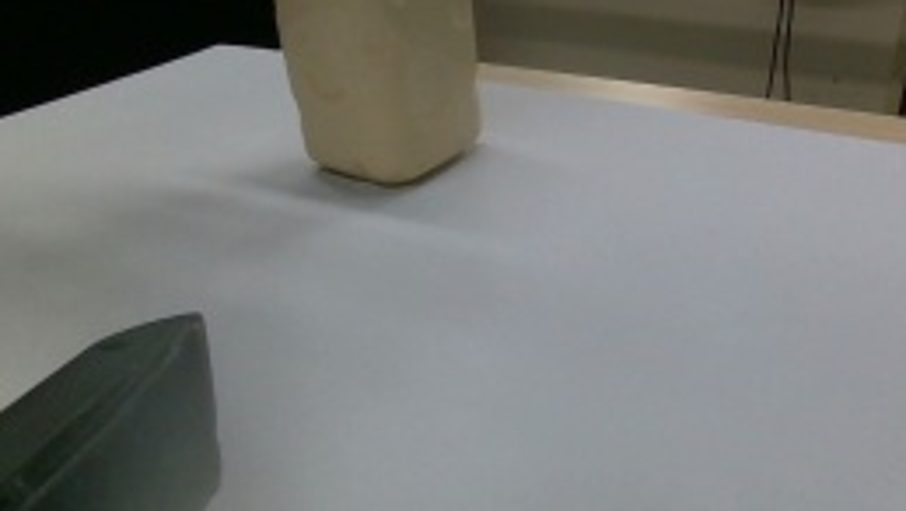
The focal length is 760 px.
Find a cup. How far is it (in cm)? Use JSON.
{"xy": [372, 15], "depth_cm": 34.8}
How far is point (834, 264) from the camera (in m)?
0.31
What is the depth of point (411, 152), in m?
0.39
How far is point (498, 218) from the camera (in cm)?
36.3
